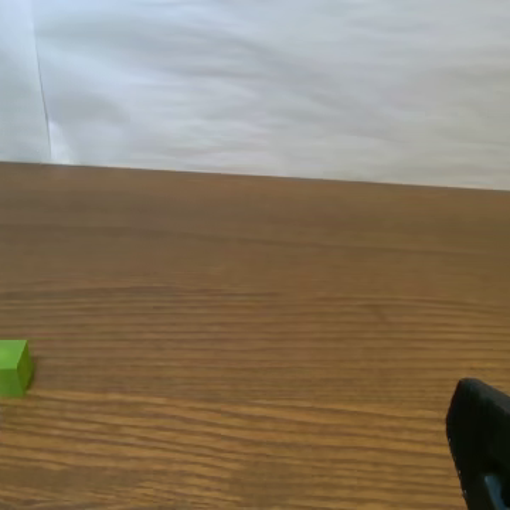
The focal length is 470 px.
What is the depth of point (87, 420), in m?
0.291
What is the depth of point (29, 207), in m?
0.528
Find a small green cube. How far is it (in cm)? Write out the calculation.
Location: (4, 361)
Edges: (3, 340), (3, 395)
Apparent size = 395 - 340 = 55 px
Real size ≈ 3.5 cm
Distance from the camera = focal length * real size / apparent size = 470 * 3.5 / 55 = 29.9 cm
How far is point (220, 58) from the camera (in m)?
0.560
